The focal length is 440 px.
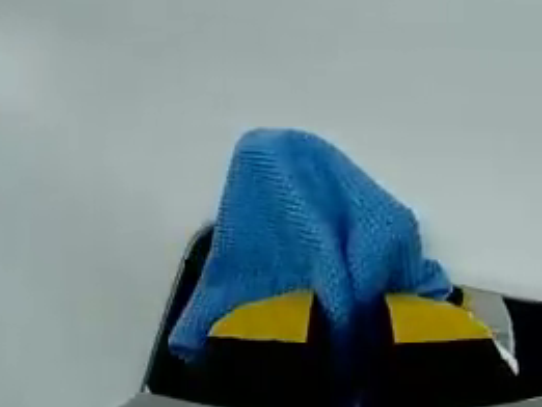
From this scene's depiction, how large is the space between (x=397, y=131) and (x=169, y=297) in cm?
11.0

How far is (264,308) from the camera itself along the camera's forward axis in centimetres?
10.9

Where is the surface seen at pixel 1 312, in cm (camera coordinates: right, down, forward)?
(-14.9, 6.9, 20.5)

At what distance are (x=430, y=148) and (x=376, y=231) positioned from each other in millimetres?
51

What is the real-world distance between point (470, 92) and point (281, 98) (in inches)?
2.96

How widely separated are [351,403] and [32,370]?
0.170 meters

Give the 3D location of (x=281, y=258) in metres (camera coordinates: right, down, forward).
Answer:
(0.003, 0.016, 0.129)

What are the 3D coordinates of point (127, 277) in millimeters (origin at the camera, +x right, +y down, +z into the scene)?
(-61, 34, 180)

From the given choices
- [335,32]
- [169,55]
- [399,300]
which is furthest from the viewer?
[169,55]

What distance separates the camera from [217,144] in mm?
179

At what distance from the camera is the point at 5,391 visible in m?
0.194

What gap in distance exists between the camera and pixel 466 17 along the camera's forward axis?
6.02 inches

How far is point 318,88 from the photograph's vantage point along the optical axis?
16.9cm

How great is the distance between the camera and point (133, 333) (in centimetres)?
17.3

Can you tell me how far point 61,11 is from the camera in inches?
9.82

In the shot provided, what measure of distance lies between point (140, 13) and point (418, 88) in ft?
0.517

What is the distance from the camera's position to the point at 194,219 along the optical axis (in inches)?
6.88

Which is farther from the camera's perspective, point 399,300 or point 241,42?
point 241,42

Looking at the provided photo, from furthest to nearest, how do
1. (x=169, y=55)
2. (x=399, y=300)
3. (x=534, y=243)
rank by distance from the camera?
1. (x=169, y=55)
2. (x=534, y=243)
3. (x=399, y=300)

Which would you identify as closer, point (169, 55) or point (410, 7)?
point (410, 7)

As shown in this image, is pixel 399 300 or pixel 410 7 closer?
pixel 399 300

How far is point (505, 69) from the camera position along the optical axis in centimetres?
14.3

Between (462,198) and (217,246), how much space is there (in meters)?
0.083
